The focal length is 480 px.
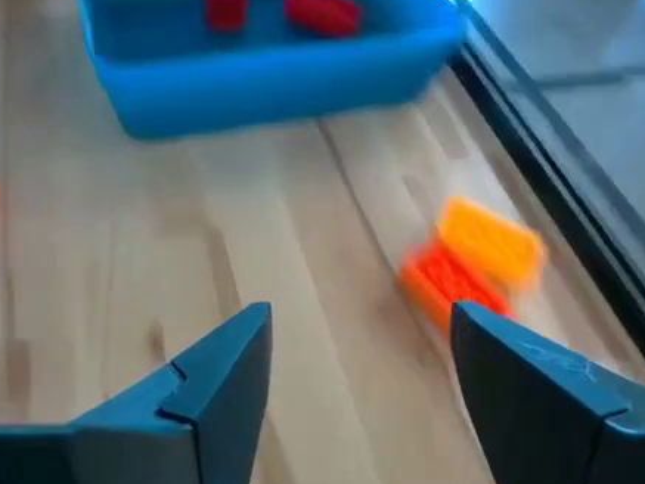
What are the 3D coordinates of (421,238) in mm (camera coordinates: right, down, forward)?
(65, -2, 315)

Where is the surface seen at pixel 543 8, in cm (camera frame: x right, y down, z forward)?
(101.1, -106.7, 217.6)

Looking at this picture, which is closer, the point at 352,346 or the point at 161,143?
the point at 352,346

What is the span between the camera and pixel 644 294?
29.6 centimetres

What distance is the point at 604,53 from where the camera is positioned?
2.05 meters

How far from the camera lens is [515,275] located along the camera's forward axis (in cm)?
28.4

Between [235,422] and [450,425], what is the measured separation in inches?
8.13

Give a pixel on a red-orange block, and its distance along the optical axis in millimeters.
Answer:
(445, 276), 276 millimeters

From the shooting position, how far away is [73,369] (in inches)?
9.44

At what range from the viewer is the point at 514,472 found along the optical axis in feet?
0.27

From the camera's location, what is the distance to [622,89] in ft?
6.33

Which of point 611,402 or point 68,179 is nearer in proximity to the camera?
point 611,402

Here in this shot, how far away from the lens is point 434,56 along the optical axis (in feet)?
1.12

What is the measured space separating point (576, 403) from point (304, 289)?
222 mm

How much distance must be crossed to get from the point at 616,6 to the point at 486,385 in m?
2.83

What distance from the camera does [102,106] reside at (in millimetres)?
339

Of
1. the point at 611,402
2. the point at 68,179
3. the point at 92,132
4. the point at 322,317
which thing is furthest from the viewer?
the point at 92,132

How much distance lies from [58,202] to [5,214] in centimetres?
2.9
